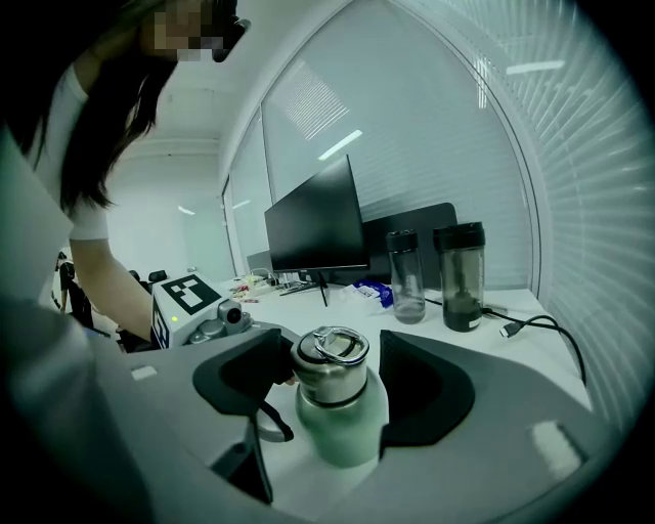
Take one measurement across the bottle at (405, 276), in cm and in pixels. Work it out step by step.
Physical size ≈ 5.9 cm
Endpoints: (392, 278), (421, 275)
Size in pixels = sqrt((421 - 392)^2 + (278 - 275)^2) = 29 px
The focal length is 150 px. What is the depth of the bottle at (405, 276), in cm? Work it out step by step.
Depth = focal length * physical size / size in pixels = 150 * 5.9 / 29 = 30.5 cm
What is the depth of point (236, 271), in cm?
260.4
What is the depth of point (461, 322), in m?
0.215
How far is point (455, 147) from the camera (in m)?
0.316
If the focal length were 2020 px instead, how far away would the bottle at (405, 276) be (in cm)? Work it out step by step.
Depth = focal length * physical size / size in pixels = 2020 * 5.9 / 29 = 411.0 cm
